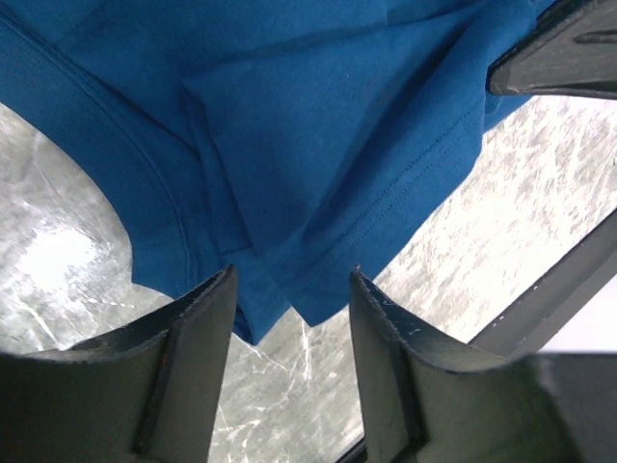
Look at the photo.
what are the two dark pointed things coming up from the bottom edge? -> they look like the fingers of a gripper.
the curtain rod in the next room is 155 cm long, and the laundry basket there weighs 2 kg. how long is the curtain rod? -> 155 cm
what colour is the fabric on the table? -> the fabric is blue.
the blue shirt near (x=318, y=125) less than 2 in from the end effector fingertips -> no
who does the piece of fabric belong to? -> can't tell from the photo
